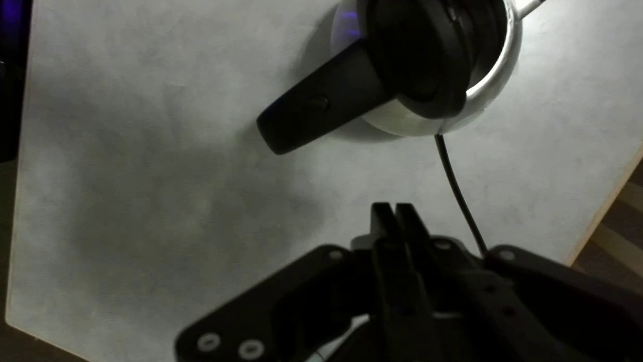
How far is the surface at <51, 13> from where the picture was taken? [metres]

0.497 m

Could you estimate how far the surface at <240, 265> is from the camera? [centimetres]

54.8 cm

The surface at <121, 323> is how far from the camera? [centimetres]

61.3 cm

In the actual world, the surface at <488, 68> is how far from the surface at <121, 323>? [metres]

0.637 m

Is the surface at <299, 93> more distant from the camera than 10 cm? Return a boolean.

True

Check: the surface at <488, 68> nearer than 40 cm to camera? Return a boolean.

True

